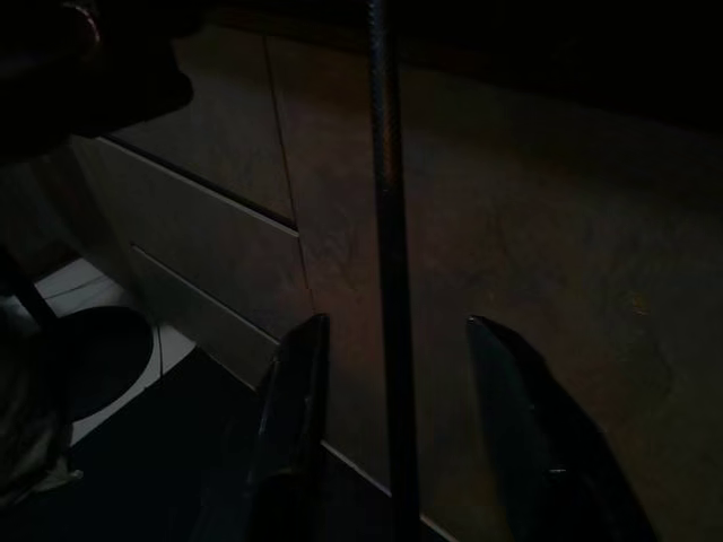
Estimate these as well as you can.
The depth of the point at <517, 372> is 8.6 centimeters.
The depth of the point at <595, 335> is 29.7 centimeters.
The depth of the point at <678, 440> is 30.3 centimeters.
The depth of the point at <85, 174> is 82.1 centimeters.
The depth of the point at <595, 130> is 22.3 centimeters.
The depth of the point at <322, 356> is 9.1 centimeters.
